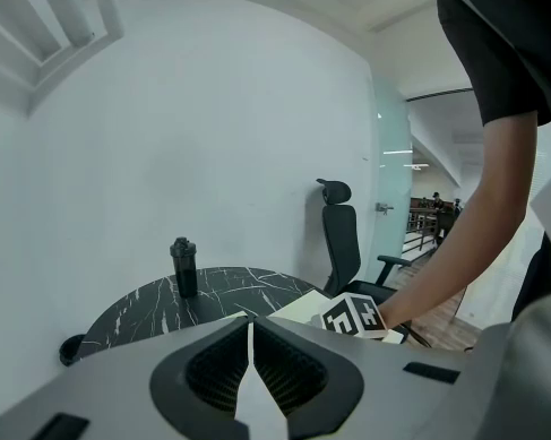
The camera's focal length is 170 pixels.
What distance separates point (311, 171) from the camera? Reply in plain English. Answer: Point (311, 171) sits about 46.0 inches away.
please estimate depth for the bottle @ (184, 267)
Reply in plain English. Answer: The camera is 20.1 inches from the bottle @ (184, 267).
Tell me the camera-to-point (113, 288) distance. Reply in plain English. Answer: Its depth is about 24.8 inches.
